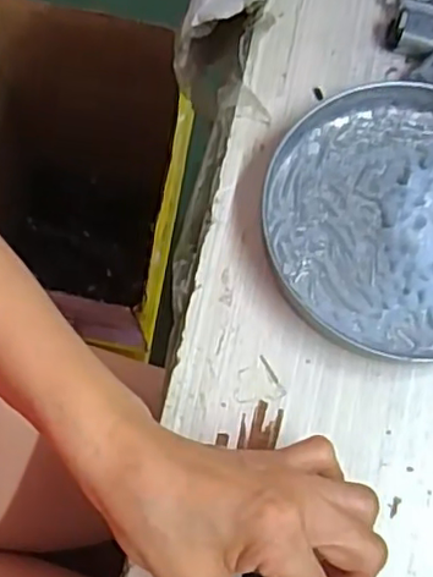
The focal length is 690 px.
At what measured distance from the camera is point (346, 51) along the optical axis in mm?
415

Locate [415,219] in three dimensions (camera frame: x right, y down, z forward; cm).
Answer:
(9.8, -3.3, 36.9)

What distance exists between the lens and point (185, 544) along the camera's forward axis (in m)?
0.24

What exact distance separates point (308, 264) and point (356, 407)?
77 mm

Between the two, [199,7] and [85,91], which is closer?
[199,7]

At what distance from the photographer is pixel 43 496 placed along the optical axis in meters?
0.46

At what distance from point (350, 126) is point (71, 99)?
0.54m

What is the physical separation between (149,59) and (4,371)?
56.9cm

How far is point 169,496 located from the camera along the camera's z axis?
24.6 cm

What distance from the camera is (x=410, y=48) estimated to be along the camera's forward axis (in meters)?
0.41

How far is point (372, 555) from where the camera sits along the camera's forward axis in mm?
264

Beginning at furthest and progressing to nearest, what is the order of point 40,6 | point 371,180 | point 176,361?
1. point 40,6
2. point 371,180
3. point 176,361

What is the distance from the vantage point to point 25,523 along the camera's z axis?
1.489 feet

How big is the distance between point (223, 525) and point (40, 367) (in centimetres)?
9.4

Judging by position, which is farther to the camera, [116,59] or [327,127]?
[116,59]

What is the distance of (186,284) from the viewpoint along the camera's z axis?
1.186ft

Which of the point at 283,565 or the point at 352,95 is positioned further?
the point at 352,95

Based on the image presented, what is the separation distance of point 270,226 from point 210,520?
176mm

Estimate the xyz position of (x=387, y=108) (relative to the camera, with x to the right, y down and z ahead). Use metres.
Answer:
(0.089, -0.093, 0.398)

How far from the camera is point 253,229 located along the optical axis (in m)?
0.37

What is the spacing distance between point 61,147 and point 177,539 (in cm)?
75.4

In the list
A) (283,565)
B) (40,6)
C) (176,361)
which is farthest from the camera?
(40,6)

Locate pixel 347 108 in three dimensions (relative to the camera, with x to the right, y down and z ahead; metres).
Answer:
(0.068, -0.093, 0.394)
